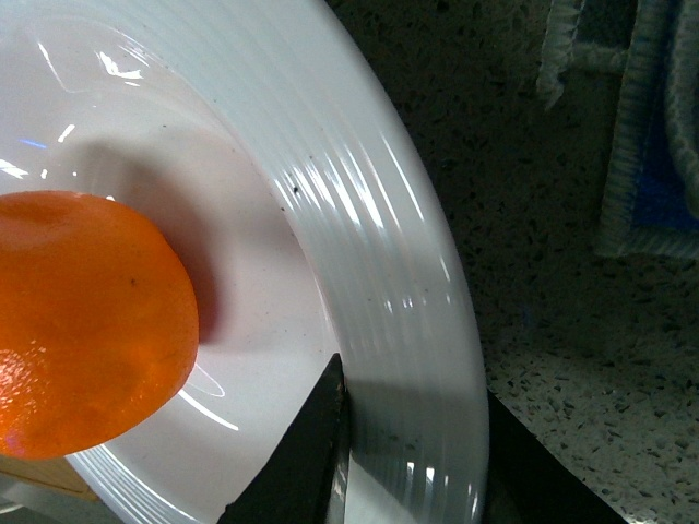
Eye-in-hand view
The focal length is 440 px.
What's the distance from my viewpoint to the orange near column 89, row 329, in cm? Digits only.

10

Distance of the spot at column 405, row 457 relative to the orange near column 89, row 329, in cm? Digits only.

7

The spot at column 321, row 442 or the spot at column 627, row 307: which one is farther away from the camera?

spot at column 627, row 307

What depth would a depth sensor at the camera report for the spot at column 232, row 305, in cm? Digits only.

14

I need to know if the spot at column 367, row 472 is closer than 4 centimeters to the camera. (yes/no)

No.

Guess how far the spot at column 332, row 188 is from the lens. Give it in cm. Digits only.

7

Which of the spot at column 405, row 457 or the spot at column 155, row 439 is the shorter distance from the camera?

spot at column 405, row 457

what's the real distance the spot at column 332, row 188 to the spot at column 367, row 472
Give it in cm. Digits only.

6

